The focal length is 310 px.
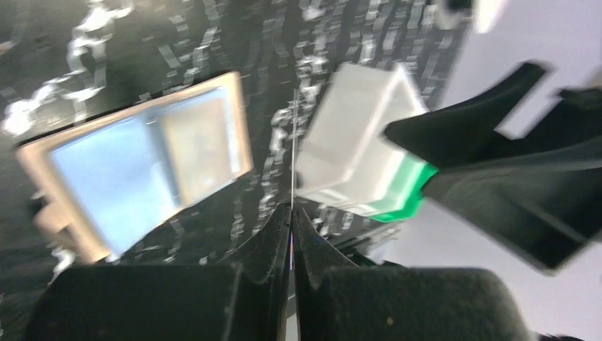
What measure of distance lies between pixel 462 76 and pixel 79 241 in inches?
32.35

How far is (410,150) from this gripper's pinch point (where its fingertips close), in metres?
0.128

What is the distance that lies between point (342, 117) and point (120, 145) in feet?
0.765

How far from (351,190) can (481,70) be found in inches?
20.71

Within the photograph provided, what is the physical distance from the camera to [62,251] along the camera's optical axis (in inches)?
8.62

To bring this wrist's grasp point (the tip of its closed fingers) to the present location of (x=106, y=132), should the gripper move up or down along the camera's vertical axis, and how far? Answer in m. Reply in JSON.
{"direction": "up", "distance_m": 0.046}

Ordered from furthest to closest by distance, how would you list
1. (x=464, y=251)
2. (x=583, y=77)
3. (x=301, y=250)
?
(x=464, y=251) → (x=583, y=77) → (x=301, y=250)

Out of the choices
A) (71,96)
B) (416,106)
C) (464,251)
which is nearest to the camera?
(71,96)

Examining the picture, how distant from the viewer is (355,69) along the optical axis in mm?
361

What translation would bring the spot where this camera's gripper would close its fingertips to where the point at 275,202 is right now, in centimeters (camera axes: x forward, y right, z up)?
(23.9, -2.3, -1.8)

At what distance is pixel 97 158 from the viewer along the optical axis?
20.8 cm

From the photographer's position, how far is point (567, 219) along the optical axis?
15.8 centimetres

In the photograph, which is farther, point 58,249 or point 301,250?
point 58,249

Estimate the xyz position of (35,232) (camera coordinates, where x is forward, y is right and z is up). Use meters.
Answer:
(0.201, -0.173, -0.039)

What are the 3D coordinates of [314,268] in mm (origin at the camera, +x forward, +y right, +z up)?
(74, 5, -23)

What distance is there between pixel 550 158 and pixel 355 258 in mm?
551

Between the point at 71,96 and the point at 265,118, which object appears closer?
the point at 71,96

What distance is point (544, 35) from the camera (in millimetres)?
641

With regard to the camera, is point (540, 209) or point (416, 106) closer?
point (540, 209)

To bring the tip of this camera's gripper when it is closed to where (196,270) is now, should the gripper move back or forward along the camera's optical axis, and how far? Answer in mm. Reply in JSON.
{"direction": "back", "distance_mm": 116}

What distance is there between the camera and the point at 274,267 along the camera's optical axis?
7.4cm

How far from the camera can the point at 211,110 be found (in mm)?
255

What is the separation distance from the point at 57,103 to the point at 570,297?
0.907m

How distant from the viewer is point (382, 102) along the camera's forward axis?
1.089 feet

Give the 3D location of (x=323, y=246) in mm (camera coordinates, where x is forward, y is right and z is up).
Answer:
(91, 8, -22)

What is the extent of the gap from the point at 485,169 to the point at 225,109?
20.0 centimetres

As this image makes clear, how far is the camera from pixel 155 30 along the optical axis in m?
0.208
